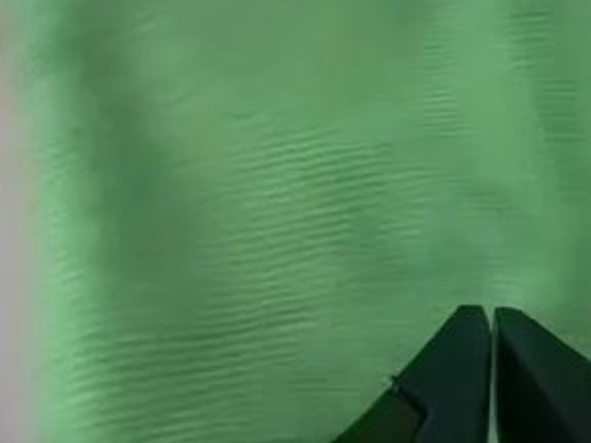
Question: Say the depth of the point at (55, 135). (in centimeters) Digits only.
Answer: 13.8

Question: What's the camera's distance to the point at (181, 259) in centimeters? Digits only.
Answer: 13.3

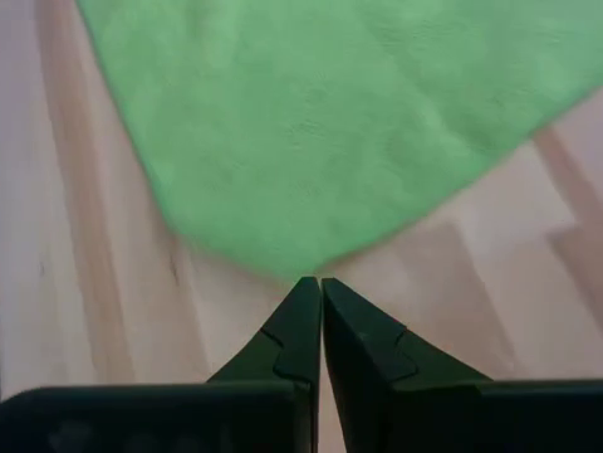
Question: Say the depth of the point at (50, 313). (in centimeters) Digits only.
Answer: 24.0

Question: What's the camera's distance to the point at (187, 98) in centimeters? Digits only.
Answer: 24.4

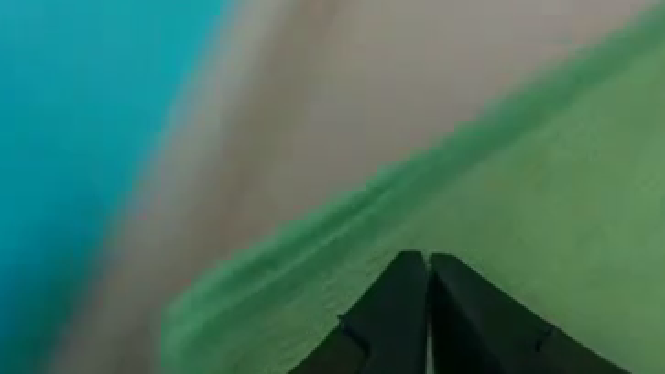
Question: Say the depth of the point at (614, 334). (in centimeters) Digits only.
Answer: 10.6

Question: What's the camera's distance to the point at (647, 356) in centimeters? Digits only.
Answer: 10.4

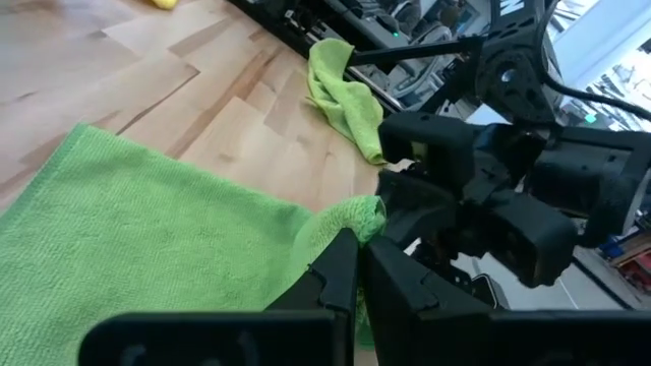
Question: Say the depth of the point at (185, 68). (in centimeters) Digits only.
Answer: 35.1

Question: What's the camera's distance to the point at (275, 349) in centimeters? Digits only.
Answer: 3.6

